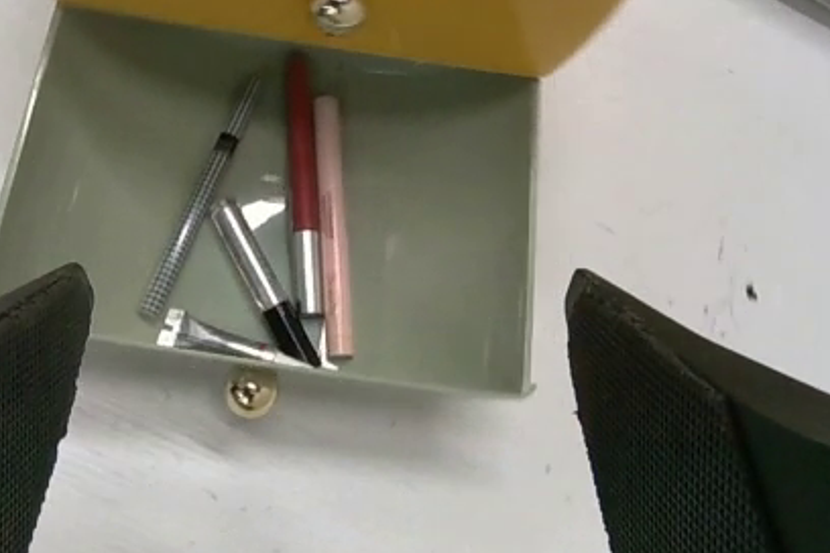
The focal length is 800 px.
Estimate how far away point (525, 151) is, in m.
0.360
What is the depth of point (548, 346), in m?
0.420
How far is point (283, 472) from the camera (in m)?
0.365
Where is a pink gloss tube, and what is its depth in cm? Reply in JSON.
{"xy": [324, 106], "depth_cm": 40.1}
